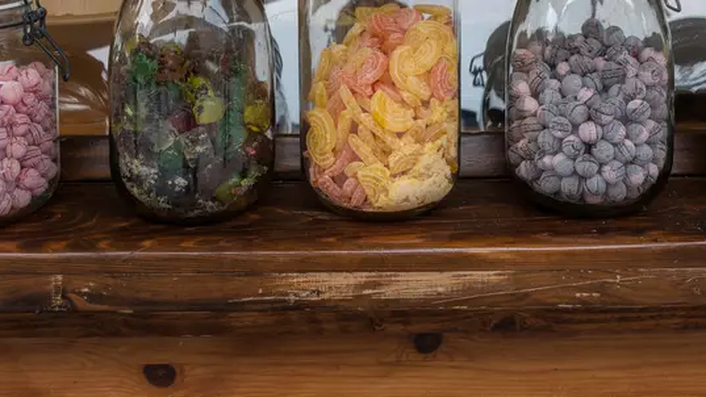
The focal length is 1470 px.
The real-world width of the yellow candy at (x=321, y=133) is close to 0.022m.
The estimated length of the yellow candy at (x=321, y=133) is 0.038m.
Looking through the camera, the yellow candy at (x=321, y=133) is about 1.145m away.
